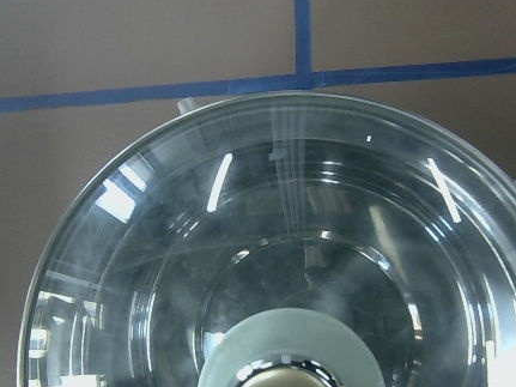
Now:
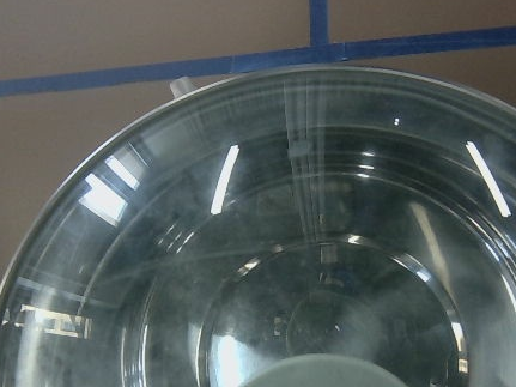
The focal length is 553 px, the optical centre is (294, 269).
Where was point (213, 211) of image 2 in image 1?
[209, 209]
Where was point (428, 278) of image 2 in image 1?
[388, 268]
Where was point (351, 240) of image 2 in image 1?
[325, 235]
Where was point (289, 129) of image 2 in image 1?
[274, 140]
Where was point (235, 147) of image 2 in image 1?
[229, 155]
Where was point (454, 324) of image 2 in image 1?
[410, 305]
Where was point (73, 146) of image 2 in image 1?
[90, 154]
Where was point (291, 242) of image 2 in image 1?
[275, 236]
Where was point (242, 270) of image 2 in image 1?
[234, 259]
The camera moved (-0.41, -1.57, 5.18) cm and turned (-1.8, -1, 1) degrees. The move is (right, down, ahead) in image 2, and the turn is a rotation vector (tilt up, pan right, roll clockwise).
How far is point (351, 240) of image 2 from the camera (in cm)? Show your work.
In image 1: (325, 235)
Lens distortion: small
Corrected for the turn = (325, 235) rotated by (1.8, 1, -1) degrees = (334, 217)
Disparity in y = 217 - 240 = -23 px
Pixels from centre = 217 - 269 = -52 px
Depth = (focal length * move down - pixels from centre * move ahead) / disparity = (553 * (-1.57) - (-52) * 5.18) / (-23) = (-868.21 - (-269.36)) / (-23) = -598.85 / (-23) = 26.0 cm
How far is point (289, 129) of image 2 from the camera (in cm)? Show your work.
In image 1: (274, 140)
Lens distortion: small
Corrected for the turn = (274, 140) rotated by (1.8, 1, -1) degrees = (281, 122)
Disparity in x = 281 - 289 = -8 px, too small to triangulate
Depth by eye: about 20.6 cm
